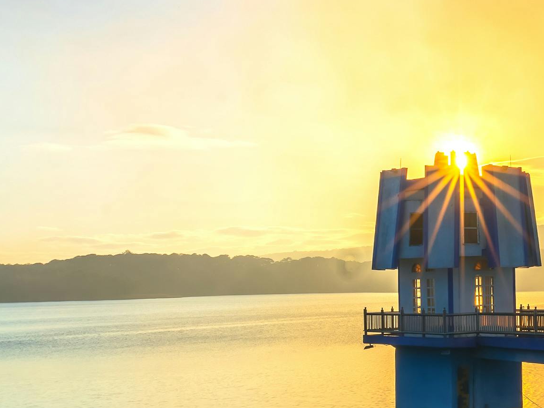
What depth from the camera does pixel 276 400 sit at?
2789 inches

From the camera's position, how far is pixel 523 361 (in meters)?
41.2

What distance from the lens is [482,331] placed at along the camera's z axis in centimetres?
4383

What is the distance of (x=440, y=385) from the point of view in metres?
45.7

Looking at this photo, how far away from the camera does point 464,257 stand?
4619 cm

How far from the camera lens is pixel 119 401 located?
250ft

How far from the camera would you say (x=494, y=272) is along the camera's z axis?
47498 millimetres

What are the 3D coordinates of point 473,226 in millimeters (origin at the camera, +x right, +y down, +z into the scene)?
(10953, 1239, 46842)

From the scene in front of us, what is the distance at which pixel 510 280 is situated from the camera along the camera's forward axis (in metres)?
48.5

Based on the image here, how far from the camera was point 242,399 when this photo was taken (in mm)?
72744

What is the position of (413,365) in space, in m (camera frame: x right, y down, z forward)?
(7.81, 8.95, 47.69)
